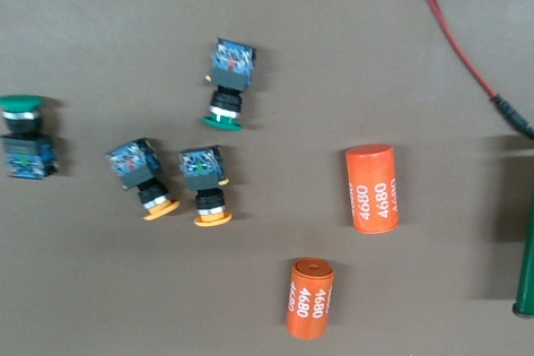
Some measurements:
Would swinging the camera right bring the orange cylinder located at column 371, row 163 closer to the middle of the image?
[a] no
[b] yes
b

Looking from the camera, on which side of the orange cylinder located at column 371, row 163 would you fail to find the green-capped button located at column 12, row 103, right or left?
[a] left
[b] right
b

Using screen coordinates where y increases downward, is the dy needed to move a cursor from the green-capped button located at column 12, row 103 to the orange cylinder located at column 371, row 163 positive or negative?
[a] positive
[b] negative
a

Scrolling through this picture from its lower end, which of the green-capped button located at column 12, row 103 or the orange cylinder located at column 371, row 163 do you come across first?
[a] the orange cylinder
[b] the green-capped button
a

